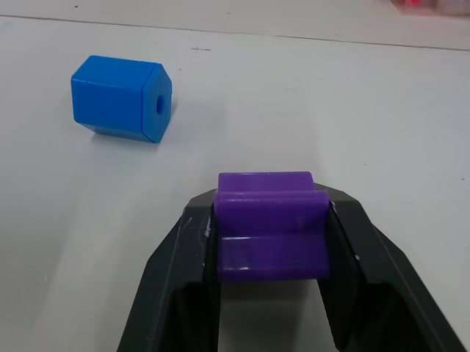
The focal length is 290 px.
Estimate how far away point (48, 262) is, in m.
0.10
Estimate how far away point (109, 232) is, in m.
0.11
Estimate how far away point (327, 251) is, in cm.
7.4
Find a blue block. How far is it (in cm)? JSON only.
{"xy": [122, 97], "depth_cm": 11.5}
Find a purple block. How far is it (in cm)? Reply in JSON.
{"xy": [271, 228], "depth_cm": 7.6}
